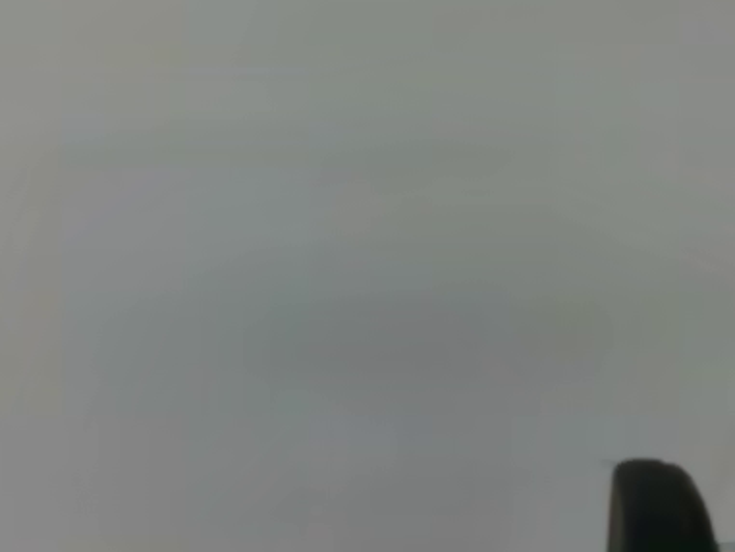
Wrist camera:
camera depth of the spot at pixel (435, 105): 19 in
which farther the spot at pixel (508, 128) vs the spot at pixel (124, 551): The spot at pixel (508, 128)
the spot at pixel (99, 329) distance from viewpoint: 18 in
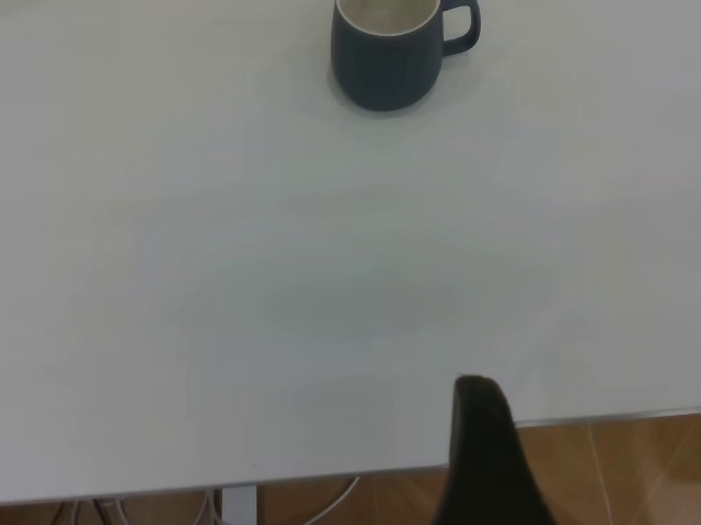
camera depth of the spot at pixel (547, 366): 17 in
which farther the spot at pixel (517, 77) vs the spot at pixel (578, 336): The spot at pixel (517, 77)
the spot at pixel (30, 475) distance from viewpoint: 16 in
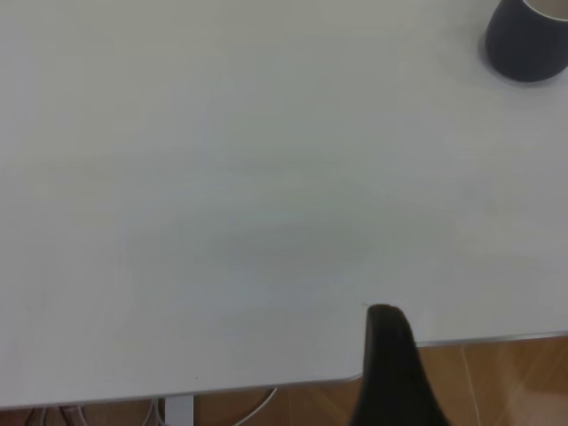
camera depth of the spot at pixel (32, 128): 19 in
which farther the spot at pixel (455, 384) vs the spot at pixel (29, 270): The spot at pixel (455, 384)
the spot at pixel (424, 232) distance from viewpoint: 18 in
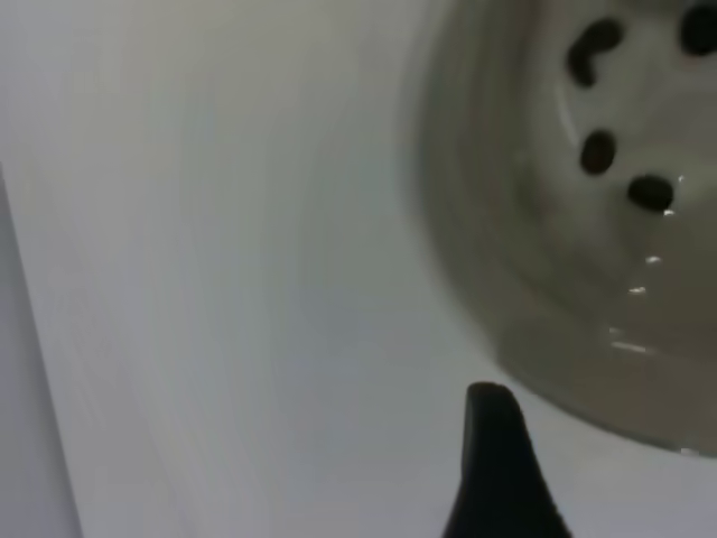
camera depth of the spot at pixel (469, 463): 4 in
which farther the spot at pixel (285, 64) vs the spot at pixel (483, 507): The spot at pixel (285, 64)
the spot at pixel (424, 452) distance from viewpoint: 9 in
